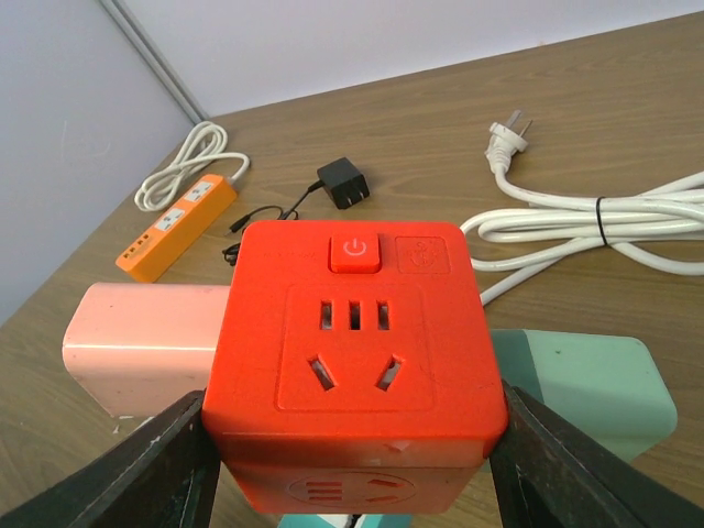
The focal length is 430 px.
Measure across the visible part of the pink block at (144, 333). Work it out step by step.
Real span ≈ 3.8 cm
Edge pixels: (143, 416), (145, 284)
Span in the image = √((145 − 143)² + (416 − 284)²) = 132 px
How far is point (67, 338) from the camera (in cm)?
10.7
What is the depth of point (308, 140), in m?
0.566
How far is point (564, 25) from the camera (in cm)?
46.4
